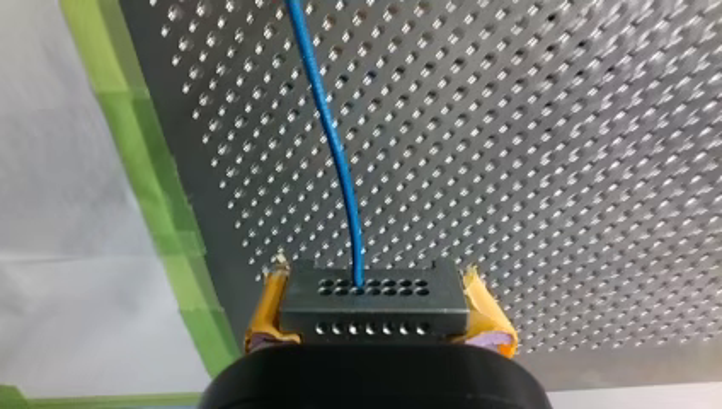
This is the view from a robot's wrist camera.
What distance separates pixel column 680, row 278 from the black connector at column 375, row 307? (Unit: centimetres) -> 42.5 centimetres
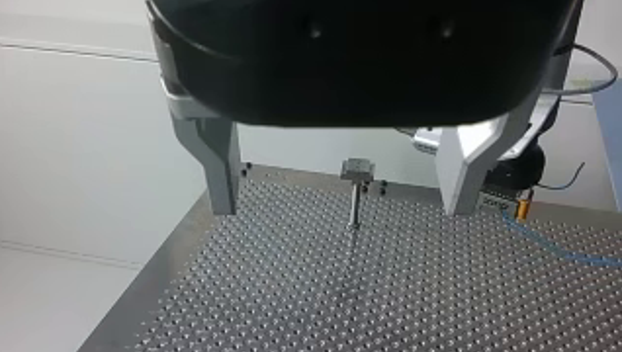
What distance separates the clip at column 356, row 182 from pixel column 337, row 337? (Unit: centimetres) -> 22.1 centimetres
